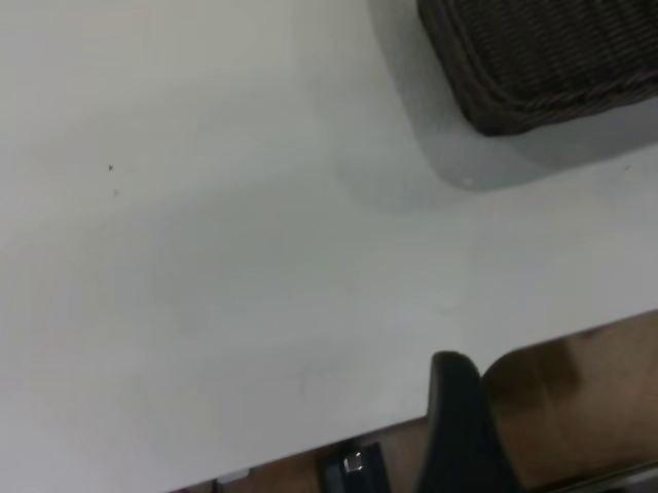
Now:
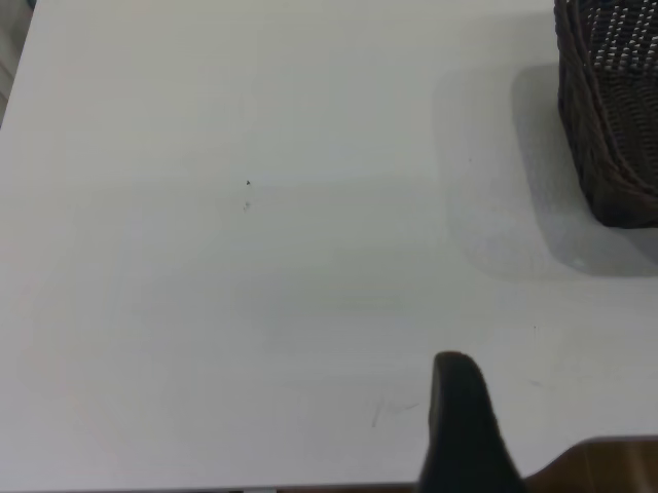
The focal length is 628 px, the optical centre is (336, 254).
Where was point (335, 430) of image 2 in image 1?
[264, 408]
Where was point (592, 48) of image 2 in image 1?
out of view
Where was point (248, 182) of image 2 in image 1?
[110, 166]
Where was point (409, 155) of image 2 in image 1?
[277, 100]
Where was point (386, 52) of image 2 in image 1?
out of view
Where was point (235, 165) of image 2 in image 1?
[91, 150]
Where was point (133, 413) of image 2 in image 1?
[50, 444]
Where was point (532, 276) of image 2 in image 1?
[424, 205]
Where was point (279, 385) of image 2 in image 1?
[196, 378]
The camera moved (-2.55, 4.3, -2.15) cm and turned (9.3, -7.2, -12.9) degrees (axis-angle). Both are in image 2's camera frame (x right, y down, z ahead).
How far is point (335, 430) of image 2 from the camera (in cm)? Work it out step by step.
Same point in image 1: (264, 408)
Lens distortion: small
Without the rotation = (264, 408) rotated by (-9.3, 7.2, 12.9) degrees = (295, 506)
Disparity in y = 506 - 430 = 76 px
Pixels from centre = 506 - 254 = 252 px
Depth = (focal length * move down - pixels from centre * move ahead) / disparity = (628 * 4.3 - 252 * (-2.15)) / 76 = (2700.4 - (-541.8)) / 76 = 3242.2 / 76 = 42.7 cm
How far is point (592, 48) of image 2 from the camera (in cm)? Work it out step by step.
Same point in image 1: out of view, so can't triangulate
Estimated depth: about 50.0 cm
